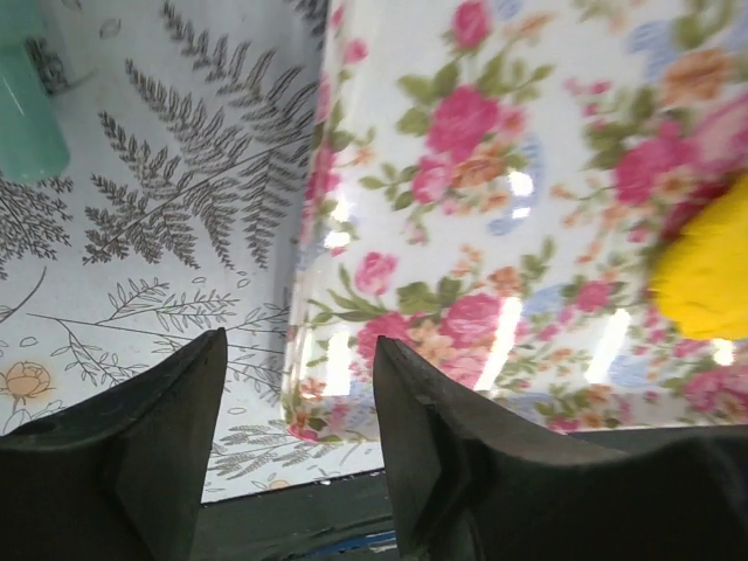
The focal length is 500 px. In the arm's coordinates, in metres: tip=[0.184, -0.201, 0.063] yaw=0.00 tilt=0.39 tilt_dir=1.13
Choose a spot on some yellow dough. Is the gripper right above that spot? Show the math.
Yellow dough: at (726, 268)
Going straight down, the gripper lands at: (274, 267)
Error right in the picture ≈ 0.187 m
Error up in the picture ≈ -0.006 m
Picture right, in the arm's axes = (cos(yaw), sin(yaw)) = (cos(0.00), sin(0.00)) = (1.000, 0.000)
Picture up, in the arm's axes = (-sin(yaw), cos(yaw)) = (0.000, 1.000)
Move = error right × picture right + error up × picture up = 0.187 × (1.000, 0.000) + (-0.006) × (0.000, 1.000) = (0.187, -0.006) m
New position = tip + move = (0.184, -0.201) + (0.187, -0.006) = (0.371, -0.207) m
Distance to move = √(0.187² + (-0.006)²) = 0.187 m
Lined up (within 0.02 m)? 0.187 ≥ 0.02, so no
